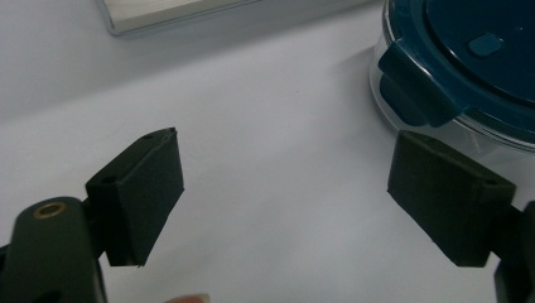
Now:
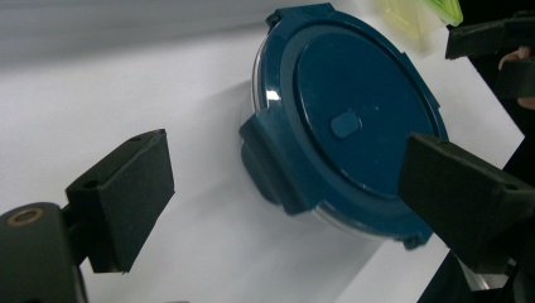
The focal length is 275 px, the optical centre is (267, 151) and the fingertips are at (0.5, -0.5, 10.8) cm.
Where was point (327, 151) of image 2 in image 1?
[470, 67]
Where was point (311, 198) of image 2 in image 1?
[459, 105]
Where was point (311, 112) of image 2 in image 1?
[447, 38]
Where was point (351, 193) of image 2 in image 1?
[508, 104]
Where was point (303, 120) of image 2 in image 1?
[439, 46]
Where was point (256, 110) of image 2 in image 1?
[392, 41]
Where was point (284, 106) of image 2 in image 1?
[419, 35]
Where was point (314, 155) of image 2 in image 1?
[457, 72]
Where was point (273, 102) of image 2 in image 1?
[407, 32]
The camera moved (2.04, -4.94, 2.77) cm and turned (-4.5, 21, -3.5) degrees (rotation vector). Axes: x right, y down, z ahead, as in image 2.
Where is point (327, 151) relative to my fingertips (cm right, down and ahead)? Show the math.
In image 1: (470, 67)
Lens distortion: small
Without the rotation = (470, 67) rotated by (4.5, -21, 3.5) degrees = (350, 67)
Shift in y = 67 - 151 = -84 px
Pixels from centre = 67 - 151 = -84 px
Depth = (focal length * move down - pixels from centre * move ahead) / shift = (275 * (-4.94) - (-84) * 2.77) / (-84) = (-1358.5 - (-232.68)) / (-84) = -1125.82 / (-84) = 13.4 cm
Right of the camera = (x - centre x) * depth / focal length = (327 - 267) * 13.4 / 275 = 2.9 cm
Down from the camera = (y - centre y) * depth / focal length = (151 - 151) * 13.4 / 275 = 0.0 cm
From the fingertips = (right, down, depth) - fingertips = (2.9, 0.0, 13.4) - (0.5, -0.5, 10.8) = (2.4, 0.5, 2.6) cm
Between the fingers? no
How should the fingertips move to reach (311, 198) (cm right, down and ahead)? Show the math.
In image 1: (459, 105)
Lens distortion: small
Without the rotation = (459, 105) rotated by (4.5, -21, 3.5) degrees = (339, 99)
Shift in y = 99 - 198 = -99 px
Pixels from centre = 99 - 151 = -52 px
Depth = (focal length * move down - pixels from centre * move ahead) / shift = (275 * (-4.94) - (-52) * 2.77) / (-99) = (-1358.5 - (-144.04)) / (-99) = -1214.46 / (-99) = 12.3 cm
Right of the camera = (x - centre x) * depth / focal length = (311 - 267) * 12.3 / 275 = 2.0 cm
Down from the camera = (y - centre y) * depth / focal length = (198 - 151) * 12.3 / 275 = 2.1 cm
From the fingertips = (right, down, depth) - fingertips = (2.0, 2.1, 12.3) - (0.5, -0.5, 10.8) = (1.5, 2.6, 1.5) cm
Between the fingers? no
